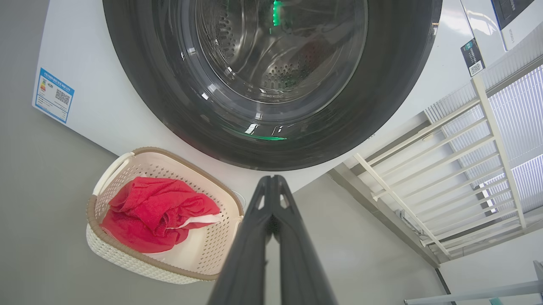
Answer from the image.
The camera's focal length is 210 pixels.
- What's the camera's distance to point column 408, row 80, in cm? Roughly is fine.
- 33 centimetres
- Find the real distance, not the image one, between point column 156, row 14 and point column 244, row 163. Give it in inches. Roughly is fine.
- 12 inches
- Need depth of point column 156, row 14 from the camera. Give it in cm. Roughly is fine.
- 32 centimetres
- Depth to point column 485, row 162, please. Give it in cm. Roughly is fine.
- 146 centimetres
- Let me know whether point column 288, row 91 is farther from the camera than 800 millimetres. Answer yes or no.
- no
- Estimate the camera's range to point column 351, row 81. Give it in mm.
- 378 millimetres
